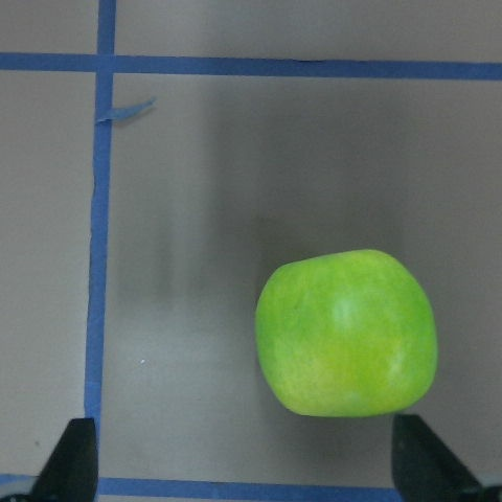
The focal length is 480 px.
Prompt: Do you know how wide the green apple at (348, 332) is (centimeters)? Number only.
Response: 7.8

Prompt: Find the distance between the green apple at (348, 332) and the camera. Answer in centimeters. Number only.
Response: 19.7

